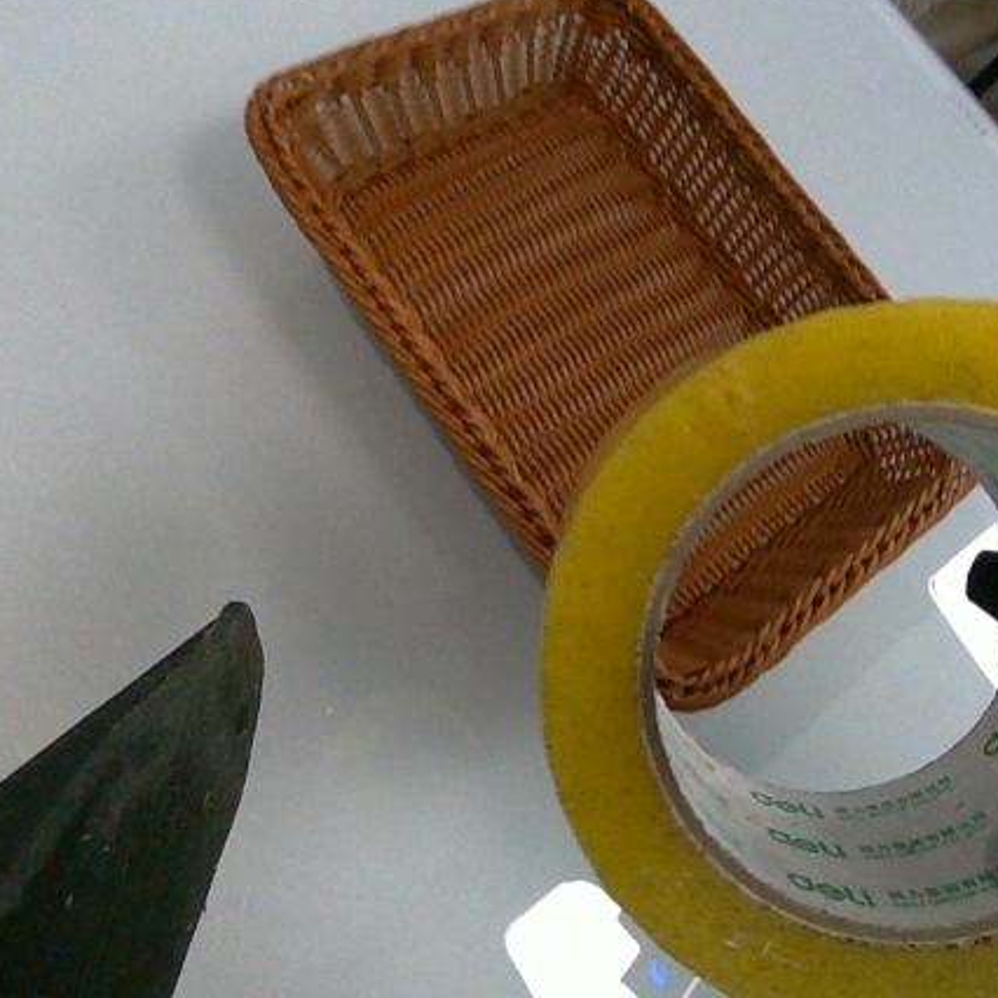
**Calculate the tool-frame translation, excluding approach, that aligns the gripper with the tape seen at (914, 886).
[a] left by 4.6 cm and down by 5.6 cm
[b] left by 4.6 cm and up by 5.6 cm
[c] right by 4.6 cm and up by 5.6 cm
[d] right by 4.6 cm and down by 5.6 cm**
d

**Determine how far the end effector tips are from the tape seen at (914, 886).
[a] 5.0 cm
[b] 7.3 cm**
b

